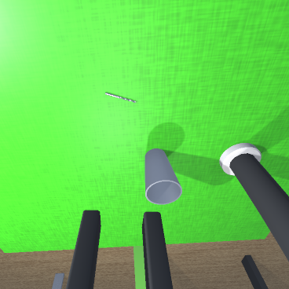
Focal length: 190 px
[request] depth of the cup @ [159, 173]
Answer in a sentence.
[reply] The cup @ [159, 173] is at a depth of 37.9 centimeters.
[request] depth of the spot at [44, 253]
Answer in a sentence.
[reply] The spot at [44, 253] is at a depth of 202.0 centimeters.
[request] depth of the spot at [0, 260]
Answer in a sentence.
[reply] The spot at [0, 260] is at a depth of 203.7 centimeters.
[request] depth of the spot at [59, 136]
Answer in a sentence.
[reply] The spot at [59, 136] is at a depth of 41.2 centimeters.
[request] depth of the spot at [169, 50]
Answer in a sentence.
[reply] The spot at [169, 50] is at a depth of 34.1 centimeters.
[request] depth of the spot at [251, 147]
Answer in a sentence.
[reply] The spot at [251, 147] is at a depth of 46.7 centimeters.
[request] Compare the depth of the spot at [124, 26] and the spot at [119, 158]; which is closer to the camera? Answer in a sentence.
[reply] Of the spot at [124, 26] and the spot at [119, 158], the camera is closer to the spot at [124, 26].
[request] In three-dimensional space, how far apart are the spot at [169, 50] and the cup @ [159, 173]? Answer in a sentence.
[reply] Measured in 3D, the distance from the spot at [169, 50] to the cup @ [159, 173] is 22.3 centimeters.
